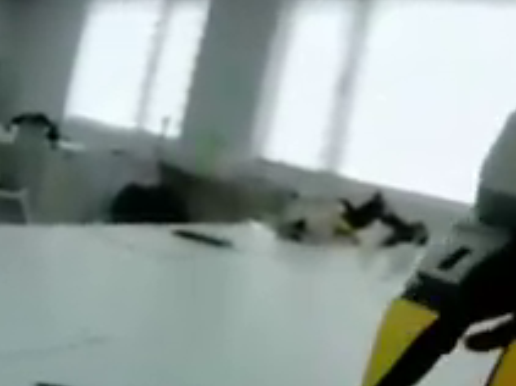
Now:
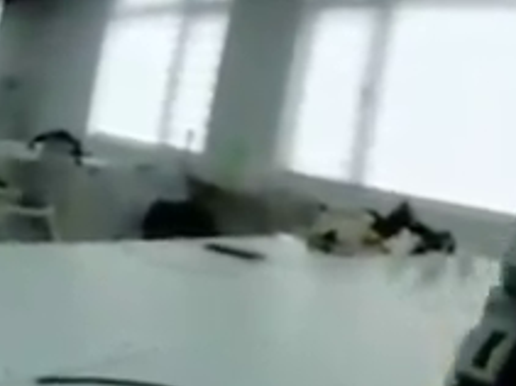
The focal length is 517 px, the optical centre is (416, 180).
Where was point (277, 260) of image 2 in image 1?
[246, 248]
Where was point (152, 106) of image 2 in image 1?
[130, 91]
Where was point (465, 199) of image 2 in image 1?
[439, 191]
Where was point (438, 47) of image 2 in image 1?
[419, 39]
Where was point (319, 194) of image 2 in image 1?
[292, 182]
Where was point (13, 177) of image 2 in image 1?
out of view
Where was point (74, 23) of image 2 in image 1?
[56, 5]
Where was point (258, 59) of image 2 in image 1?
[237, 46]
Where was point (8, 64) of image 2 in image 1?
out of view
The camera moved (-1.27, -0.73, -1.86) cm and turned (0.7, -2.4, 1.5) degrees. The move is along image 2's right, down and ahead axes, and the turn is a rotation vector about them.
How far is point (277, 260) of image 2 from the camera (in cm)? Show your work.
In image 1: (246, 248)
Lens distortion: too large to triangulate
Estimated depth ≈ 142.9 cm
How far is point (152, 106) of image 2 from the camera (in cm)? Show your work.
In image 1: (130, 91)
Lens distortion: too large to triangulate
Estimated depth ≈ 331.1 cm
